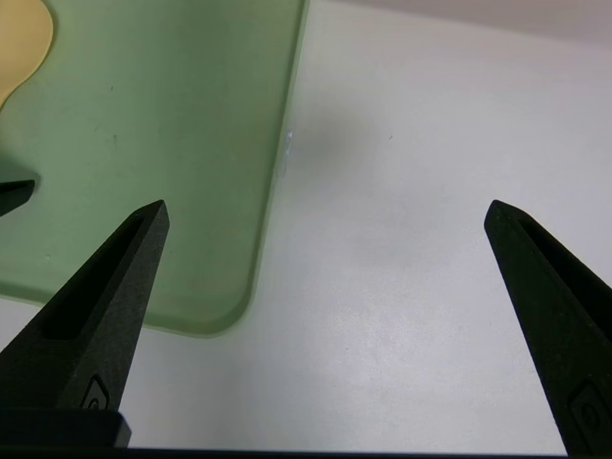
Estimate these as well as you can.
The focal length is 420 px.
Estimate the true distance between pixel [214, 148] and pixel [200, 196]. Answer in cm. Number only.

3.2

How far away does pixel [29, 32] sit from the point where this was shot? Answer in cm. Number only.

25.1

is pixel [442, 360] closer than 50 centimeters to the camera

yes

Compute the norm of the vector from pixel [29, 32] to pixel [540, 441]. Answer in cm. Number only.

42.2

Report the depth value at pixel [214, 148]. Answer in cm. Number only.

26.4

